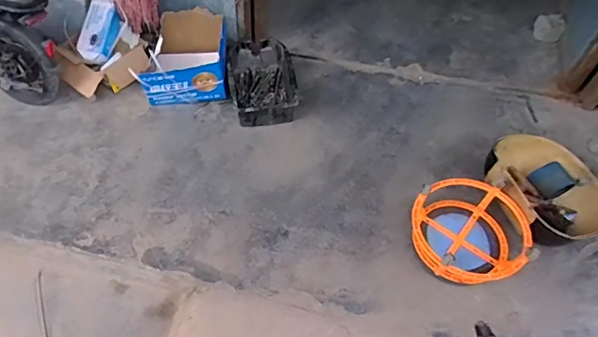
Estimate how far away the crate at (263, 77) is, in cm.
168.2
